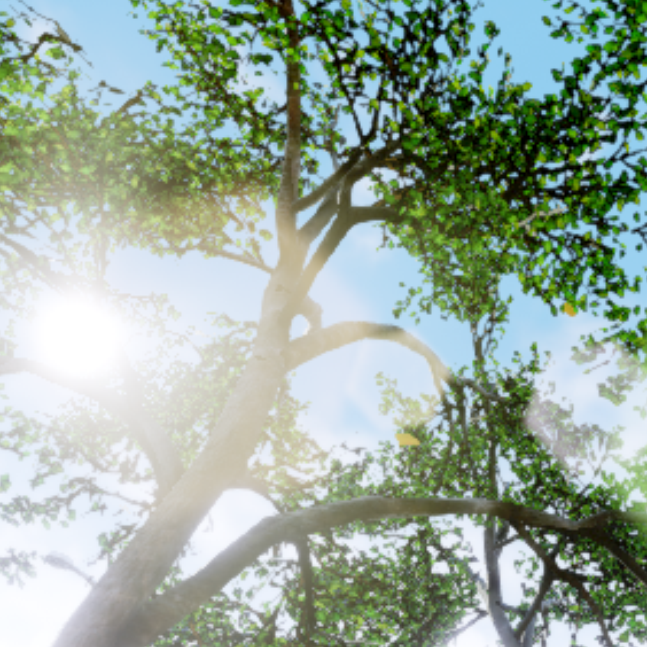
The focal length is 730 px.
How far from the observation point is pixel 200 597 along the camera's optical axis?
640 centimetres

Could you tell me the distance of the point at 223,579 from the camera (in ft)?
21.4

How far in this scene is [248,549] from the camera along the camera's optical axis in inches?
262

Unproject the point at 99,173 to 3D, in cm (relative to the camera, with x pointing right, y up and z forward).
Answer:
(-299, 205, 1168)

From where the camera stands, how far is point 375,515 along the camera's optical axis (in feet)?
23.5

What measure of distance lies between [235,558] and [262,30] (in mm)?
5123

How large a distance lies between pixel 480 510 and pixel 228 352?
4680 millimetres

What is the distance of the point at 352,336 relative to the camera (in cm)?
937

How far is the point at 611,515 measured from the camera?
7473mm

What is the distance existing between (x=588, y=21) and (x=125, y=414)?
621 cm

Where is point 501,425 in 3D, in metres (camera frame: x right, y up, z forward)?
(3.73, -2.15, 14.67)

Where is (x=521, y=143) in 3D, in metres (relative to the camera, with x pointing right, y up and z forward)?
(2.05, 1.79, 7.36)

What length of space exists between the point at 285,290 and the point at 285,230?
94 cm

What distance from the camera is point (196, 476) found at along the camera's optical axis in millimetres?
6786

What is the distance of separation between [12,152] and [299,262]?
3.45 meters

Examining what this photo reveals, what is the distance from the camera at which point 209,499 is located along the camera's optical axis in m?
6.73

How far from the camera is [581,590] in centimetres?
699
